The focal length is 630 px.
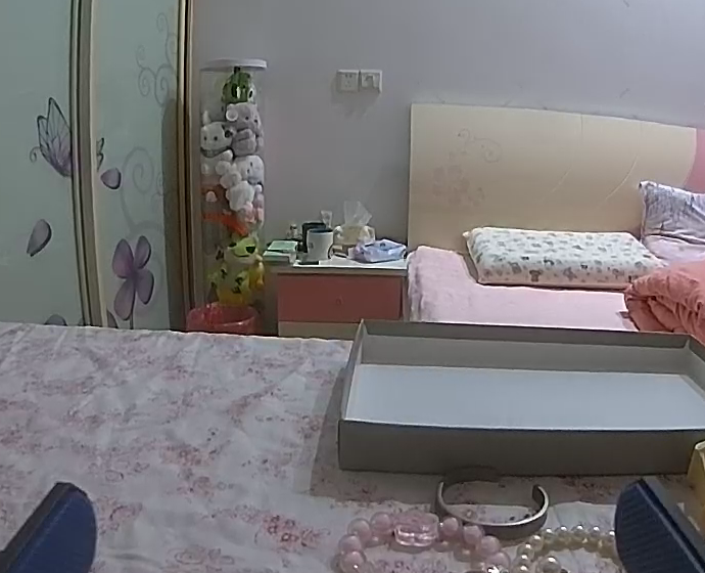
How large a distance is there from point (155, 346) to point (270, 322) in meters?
1.71

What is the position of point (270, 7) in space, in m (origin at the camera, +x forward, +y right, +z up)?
(2.275, -0.322, 1.090)

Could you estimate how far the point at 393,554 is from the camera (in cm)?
30.2

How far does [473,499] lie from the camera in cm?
35.3

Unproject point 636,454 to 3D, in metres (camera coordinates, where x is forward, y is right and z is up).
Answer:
(0.363, 0.182, -0.106)

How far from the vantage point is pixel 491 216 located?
2333 millimetres

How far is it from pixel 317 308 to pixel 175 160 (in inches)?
31.83

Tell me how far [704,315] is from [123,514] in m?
1.26

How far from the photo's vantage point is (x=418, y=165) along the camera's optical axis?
232.2cm

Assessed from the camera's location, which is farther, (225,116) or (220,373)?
(225,116)

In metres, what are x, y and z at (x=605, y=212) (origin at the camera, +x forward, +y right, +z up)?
(2.298, 0.981, 0.295)

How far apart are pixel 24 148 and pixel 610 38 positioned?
212.3cm

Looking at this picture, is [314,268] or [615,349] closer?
[615,349]

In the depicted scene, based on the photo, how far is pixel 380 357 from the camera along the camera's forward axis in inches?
22.12

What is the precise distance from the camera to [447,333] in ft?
1.86

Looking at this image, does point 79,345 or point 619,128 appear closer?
point 79,345

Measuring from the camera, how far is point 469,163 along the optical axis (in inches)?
90.81

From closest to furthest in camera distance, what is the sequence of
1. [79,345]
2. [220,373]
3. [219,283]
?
[220,373] → [79,345] → [219,283]

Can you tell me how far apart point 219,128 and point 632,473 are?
207.0 centimetres

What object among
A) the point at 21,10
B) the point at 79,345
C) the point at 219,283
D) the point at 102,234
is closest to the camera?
the point at 79,345

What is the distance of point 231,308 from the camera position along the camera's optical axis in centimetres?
225.4

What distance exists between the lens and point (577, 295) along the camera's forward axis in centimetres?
186.5

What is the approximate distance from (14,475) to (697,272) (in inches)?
58.08
